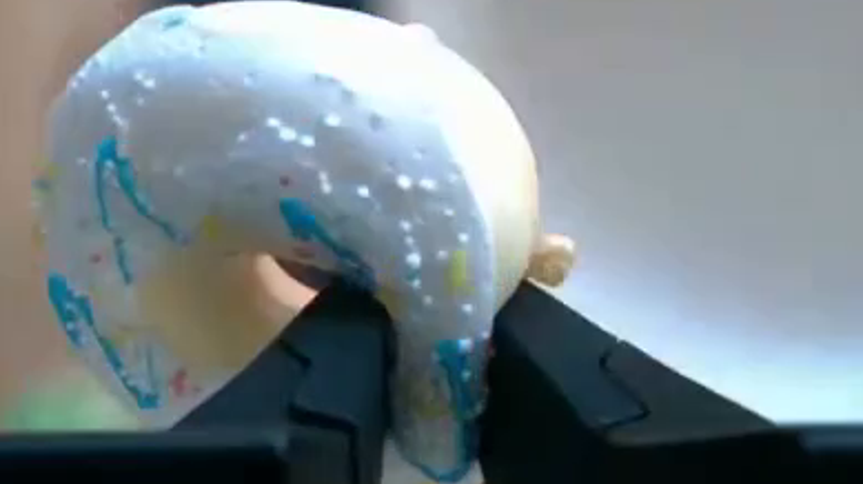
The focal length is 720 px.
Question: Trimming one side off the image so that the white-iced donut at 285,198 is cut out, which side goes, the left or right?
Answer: Left.

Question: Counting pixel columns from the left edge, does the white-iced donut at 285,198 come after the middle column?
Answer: No.

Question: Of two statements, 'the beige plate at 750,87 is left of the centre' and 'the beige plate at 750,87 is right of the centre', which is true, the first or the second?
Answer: The second.

